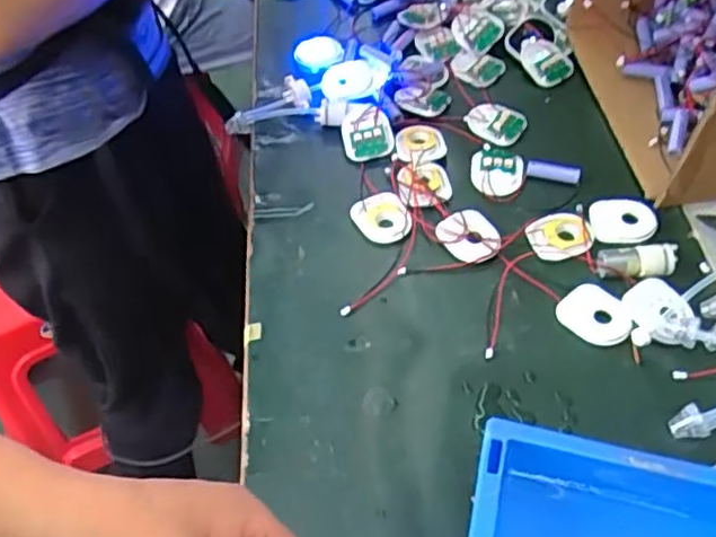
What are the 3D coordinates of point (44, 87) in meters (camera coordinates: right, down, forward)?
(-0.257, -0.148, 0.581)

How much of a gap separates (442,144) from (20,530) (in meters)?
0.57

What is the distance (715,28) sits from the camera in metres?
0.70

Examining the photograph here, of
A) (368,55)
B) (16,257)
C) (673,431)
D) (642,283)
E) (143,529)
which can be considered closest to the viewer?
(143,529)

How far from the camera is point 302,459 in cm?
52.0

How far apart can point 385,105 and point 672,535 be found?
486mm

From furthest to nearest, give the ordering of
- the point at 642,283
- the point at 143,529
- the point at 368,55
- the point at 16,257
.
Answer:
the point at 368,55 > the point at 16,257 > the point at 642,283 > the point at 143,529

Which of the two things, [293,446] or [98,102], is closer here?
[293,446]

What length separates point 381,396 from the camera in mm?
563

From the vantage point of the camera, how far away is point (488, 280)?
0.62 metres

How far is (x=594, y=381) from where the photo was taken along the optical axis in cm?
56.2

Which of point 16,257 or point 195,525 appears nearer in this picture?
point 195,525

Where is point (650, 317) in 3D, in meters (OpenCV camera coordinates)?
(0.239, 0.040, 0.578)

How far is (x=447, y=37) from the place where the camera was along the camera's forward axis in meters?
0.82

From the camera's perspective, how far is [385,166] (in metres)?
0.72

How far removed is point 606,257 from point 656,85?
0.24 m

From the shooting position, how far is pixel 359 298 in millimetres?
619

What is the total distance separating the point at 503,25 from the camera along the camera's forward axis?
813mm

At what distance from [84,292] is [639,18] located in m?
0.67

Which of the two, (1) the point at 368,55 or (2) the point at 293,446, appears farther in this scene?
(1) the point at 368,55

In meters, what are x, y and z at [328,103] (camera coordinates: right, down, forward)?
(-0.031, -0.175, 0.751)

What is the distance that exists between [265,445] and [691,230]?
0.43m

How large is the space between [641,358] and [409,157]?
29.3 centimetres
